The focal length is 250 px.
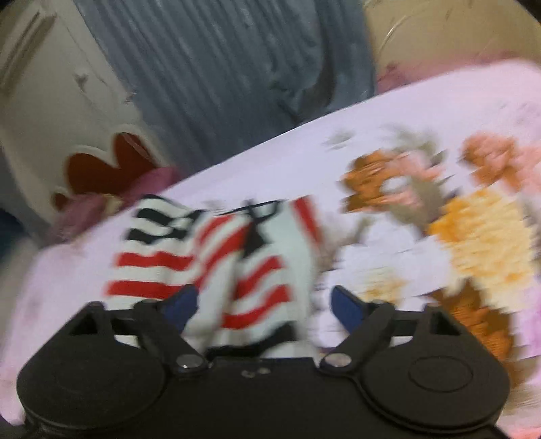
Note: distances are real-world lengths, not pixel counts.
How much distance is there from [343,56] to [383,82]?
279mm

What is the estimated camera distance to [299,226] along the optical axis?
0.263 m

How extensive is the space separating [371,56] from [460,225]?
3.970 ft

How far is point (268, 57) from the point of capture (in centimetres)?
110.8

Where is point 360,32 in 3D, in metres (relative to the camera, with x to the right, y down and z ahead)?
(0.472, -0.975, 0.892)

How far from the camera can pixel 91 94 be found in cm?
125.9

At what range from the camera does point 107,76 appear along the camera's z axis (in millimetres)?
1196

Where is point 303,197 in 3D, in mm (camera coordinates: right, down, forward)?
(44, -37, 281)

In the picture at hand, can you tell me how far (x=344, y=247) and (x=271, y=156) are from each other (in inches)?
9.52

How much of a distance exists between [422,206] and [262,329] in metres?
0.194

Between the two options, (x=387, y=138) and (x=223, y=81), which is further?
(x=223, y=81)

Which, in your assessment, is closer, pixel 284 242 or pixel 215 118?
pixel 284 242

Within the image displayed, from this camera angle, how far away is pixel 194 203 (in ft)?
1.432

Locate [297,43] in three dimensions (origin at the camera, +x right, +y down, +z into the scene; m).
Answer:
(0.162, -0.950, 1.016)

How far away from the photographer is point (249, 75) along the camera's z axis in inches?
46.98

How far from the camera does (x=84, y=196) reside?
146.6cm

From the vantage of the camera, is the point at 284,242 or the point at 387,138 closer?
the point at 284,242

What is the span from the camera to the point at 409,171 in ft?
0.835

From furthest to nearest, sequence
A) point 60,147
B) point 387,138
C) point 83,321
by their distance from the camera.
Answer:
point 60,147
point 387,138
point 83,321

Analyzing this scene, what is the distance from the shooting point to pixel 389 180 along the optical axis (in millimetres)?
262

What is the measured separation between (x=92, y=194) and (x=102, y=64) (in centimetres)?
93.4

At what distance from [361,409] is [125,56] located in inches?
67.41

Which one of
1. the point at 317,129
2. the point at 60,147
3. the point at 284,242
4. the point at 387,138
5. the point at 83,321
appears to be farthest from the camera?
the point at 60,147
